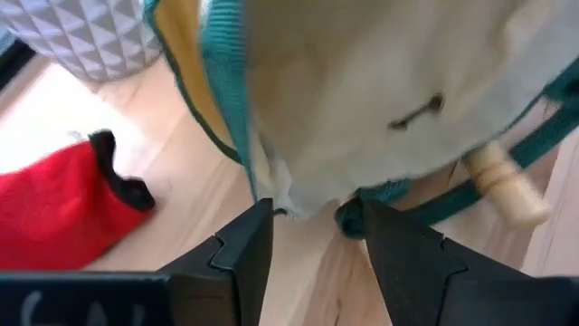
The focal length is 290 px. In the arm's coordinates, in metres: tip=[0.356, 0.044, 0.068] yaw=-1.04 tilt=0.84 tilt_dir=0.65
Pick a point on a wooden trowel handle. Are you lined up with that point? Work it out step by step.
Wooden trowel handle: at (505, 186)
Spot straight below the gripper: (324, 250)
Error right in the picture ~ 0.079 m
Error up in the picture ~ 0.015 m
Picture right, in the arm's axes = (cos(yaw), sin(yaw)) = (cos(-1.04), sin(-1.04)) = (0.506, -0.862)
Picture up, in the arm's axes = (-sin(yaw), cos(yaw)) = (0.862, 0.506)
Move = error right * picture right + error up * picture up = 0.079 * (0.506, -0.862) + 0.015 * (0.862, 0.506) = (0.053, -0.061) m
New position = tip + move = (0.356, 0.044) + (0.053, -0.061) = (0.409, -0.017) m
Distance to move = sqrt(0.053**2 + (-0.061)**2) = 0.081 m
Lined up (within 0.02 m)? 0.081 >= 0.02, so no
